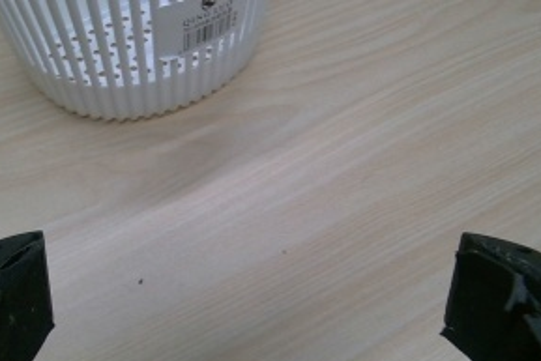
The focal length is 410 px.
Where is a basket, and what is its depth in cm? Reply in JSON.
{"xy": [126, 57], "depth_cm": 18.7}
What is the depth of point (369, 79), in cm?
25.8
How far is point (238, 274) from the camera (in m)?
0.197
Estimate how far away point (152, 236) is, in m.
0.203
